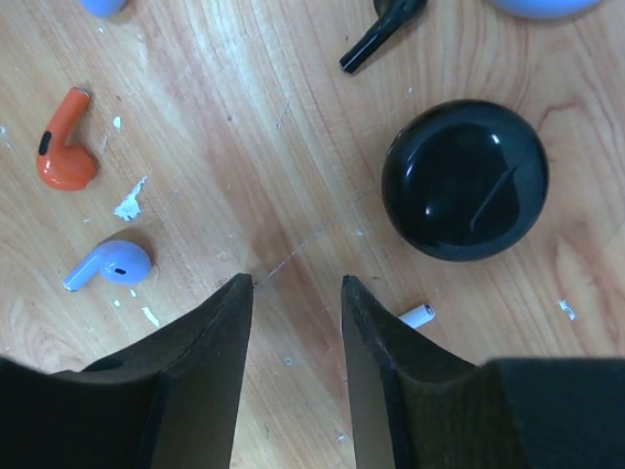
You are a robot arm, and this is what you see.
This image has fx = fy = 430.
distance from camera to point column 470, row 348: 15.8 centimeters.
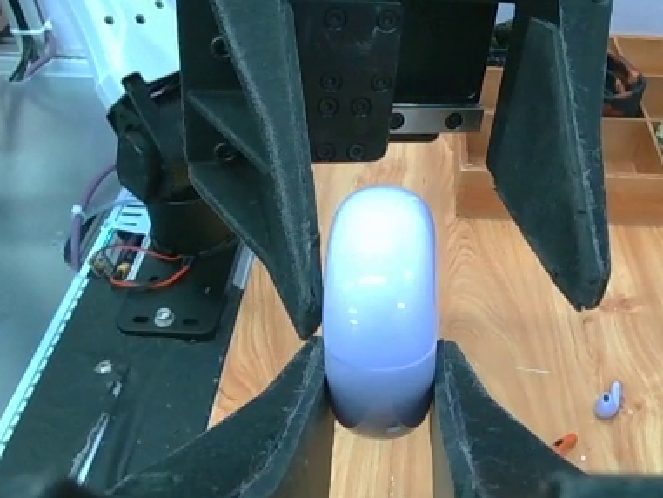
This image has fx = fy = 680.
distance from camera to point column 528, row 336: 47.4 centimeters.
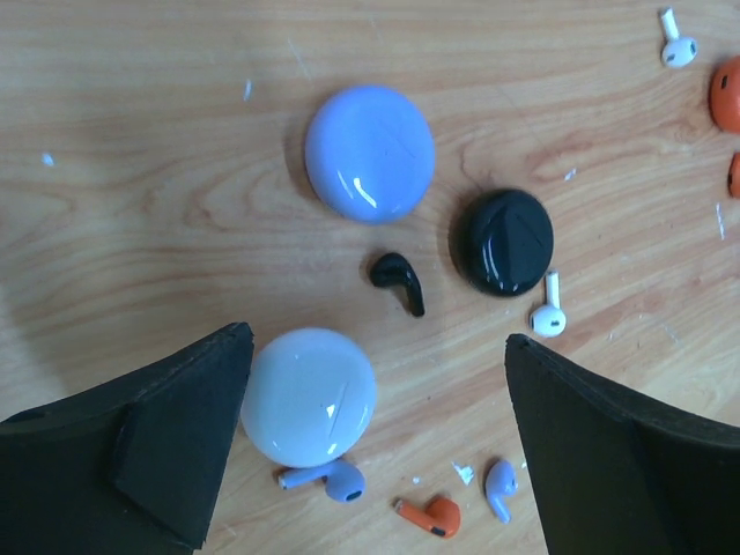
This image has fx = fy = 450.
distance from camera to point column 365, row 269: 18.2 centimeters.
